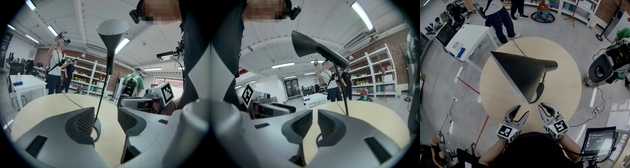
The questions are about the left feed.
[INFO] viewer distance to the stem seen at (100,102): 0.3 m
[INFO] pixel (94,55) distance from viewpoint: 3.1 m
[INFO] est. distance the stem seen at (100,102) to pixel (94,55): 3.5 m
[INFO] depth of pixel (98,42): 2.1 m
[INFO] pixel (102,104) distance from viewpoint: 0.6 m
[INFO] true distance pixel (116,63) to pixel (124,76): 1.2 m
